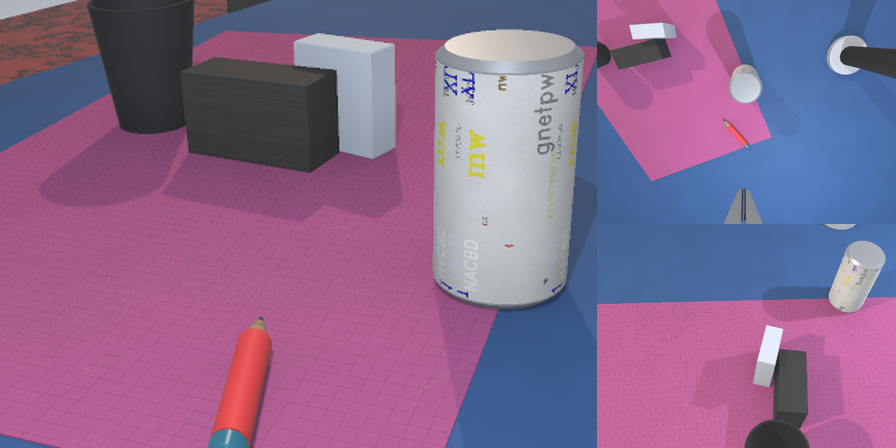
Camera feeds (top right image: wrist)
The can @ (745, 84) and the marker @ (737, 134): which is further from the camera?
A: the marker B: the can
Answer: A: the marker
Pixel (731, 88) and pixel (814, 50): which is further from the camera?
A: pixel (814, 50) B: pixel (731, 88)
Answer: A: pixel (814, 50)
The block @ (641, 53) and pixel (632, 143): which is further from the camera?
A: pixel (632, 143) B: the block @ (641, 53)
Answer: A: pixel (632, 143)
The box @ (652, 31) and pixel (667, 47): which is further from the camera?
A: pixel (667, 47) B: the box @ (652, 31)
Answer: A: pixel (667, 47)
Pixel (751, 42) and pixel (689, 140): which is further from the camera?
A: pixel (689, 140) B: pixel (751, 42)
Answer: A: pixel (689, 140)
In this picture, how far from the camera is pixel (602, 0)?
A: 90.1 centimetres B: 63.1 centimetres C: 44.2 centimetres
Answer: C: 44.2 centimetres
